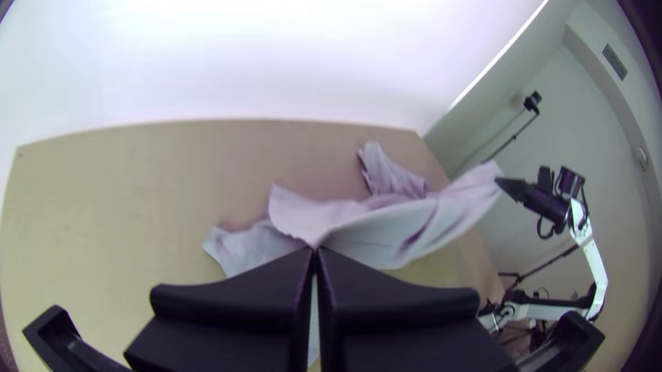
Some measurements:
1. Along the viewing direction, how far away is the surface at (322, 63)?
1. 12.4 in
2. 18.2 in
2.
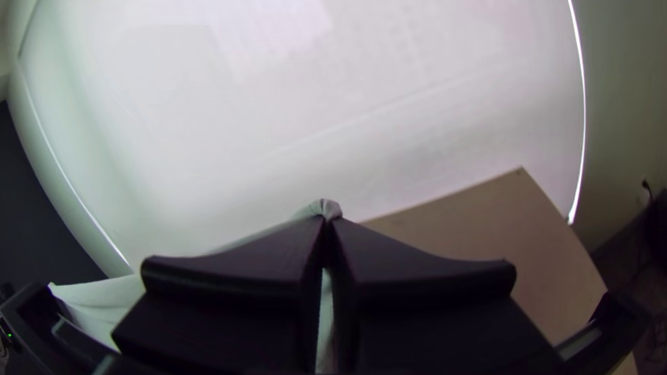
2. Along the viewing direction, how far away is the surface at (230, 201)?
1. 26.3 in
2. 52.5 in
1.
